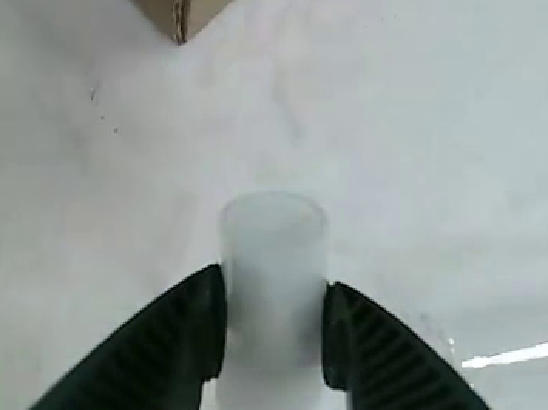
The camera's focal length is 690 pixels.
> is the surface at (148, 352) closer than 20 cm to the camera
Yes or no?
yes
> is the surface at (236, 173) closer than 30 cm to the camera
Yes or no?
yes
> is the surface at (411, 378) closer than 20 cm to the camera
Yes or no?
yes
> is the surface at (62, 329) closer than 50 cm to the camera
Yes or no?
yes
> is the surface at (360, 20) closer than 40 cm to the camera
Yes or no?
yes
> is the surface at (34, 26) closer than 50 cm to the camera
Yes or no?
yes
